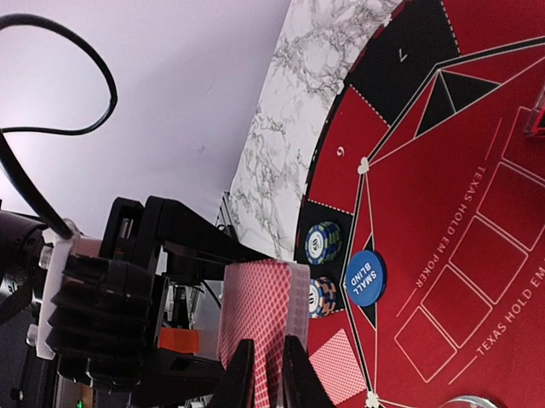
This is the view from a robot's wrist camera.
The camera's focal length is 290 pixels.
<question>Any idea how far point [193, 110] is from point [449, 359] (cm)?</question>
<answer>Around 61.6 cm.</answer>
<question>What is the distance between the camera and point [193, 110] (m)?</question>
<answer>Around 0.607 m.</answer>
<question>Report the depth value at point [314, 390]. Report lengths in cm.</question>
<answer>Around 6.2 cm.</answer>
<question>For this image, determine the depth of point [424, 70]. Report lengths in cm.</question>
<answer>Around 19.9 cm.</answer>
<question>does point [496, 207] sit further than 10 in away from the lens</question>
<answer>No.</answer>
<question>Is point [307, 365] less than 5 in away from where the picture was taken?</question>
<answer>Yes.</answer>
